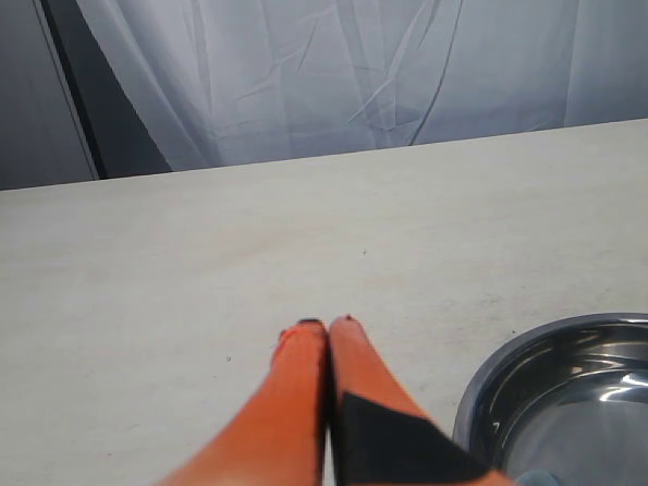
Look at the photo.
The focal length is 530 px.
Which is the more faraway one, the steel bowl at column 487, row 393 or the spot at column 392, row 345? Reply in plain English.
Comparing the steel bowl at column 487, row 393 with the spot at column 392, row 345, the object at greater depth is the spot at column 392, row 345.
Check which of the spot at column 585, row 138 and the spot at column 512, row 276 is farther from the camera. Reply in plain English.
In terms of distance to the camera, between the spot at column 585, row 138 and the spot at column 512, row 276 the larger belongs to the spot at column 585, row 138.
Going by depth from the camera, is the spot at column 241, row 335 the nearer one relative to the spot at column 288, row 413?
no
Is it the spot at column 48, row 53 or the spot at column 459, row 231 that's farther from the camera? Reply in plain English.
Of the spot at column 48, row 53 and the spot at column 459, row 231, the camera is farther from the spot at column 48, row 53.
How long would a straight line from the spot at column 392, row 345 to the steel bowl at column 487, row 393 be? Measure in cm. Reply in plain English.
A string stretched from the spot at column 392, row 345 to the steel bowl at column 487, row 393 would measure 10.5 cm.
